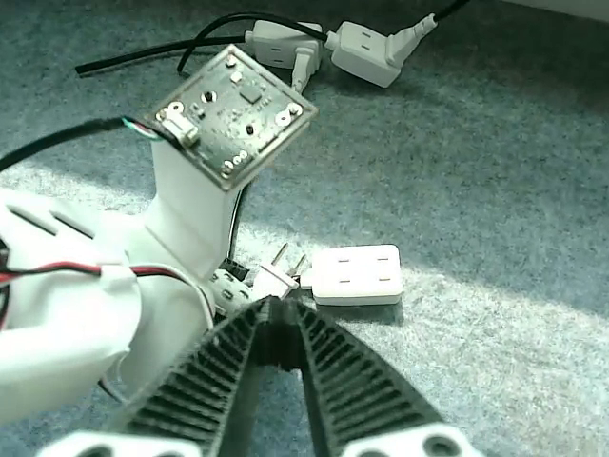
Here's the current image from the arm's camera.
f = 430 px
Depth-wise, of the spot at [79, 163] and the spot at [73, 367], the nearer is the spot at [73, 367].
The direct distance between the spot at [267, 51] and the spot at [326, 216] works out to 5.3 inches.
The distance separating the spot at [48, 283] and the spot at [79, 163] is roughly 7.6 inches.
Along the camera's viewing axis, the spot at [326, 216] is 10.7 inches out.
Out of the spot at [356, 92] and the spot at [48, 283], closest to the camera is the spot at [48, 283].
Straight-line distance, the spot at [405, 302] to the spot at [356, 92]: 6.4 inches.
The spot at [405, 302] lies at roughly 9.8 inches from the camera.
